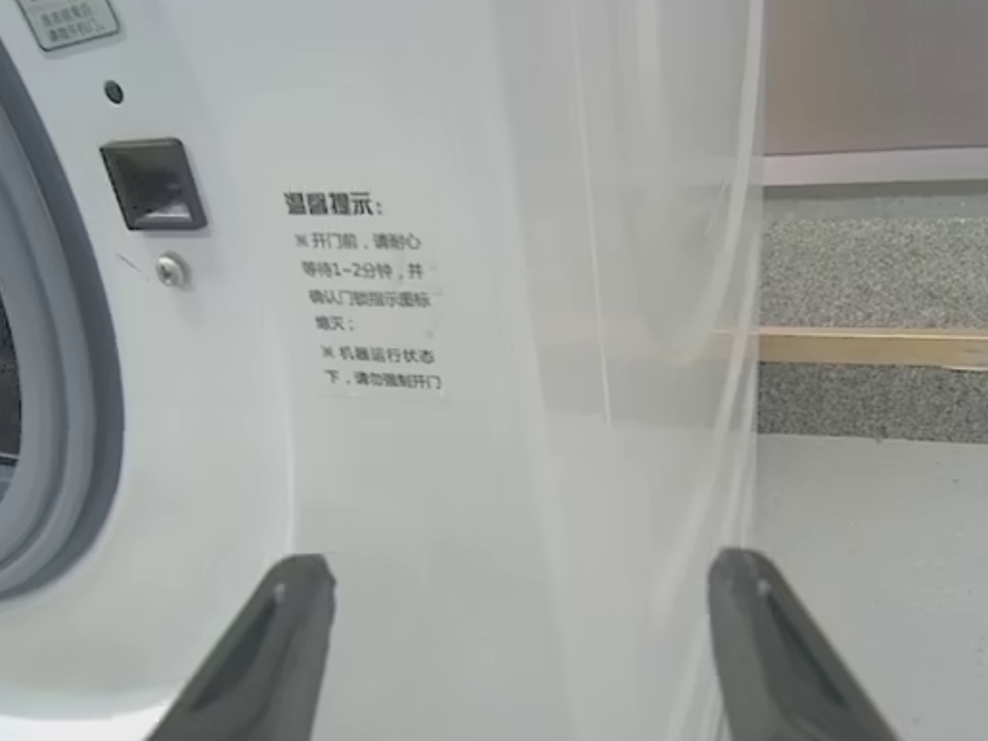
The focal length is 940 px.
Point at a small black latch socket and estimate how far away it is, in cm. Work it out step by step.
Location: (154, 180)
Endpoints: (140, 141), (167, 230)
Span in pixels = sqrt((167 - 140)^2 + (230 - 141)^2) = 93 px
Actual span ≈ 2.3 cm
Depth = focal length * actual span / span in pixels = 940 * 2.3 / 93 = 23.2 cm
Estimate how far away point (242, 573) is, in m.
0.32
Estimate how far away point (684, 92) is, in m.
0.34
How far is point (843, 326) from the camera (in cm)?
88.8
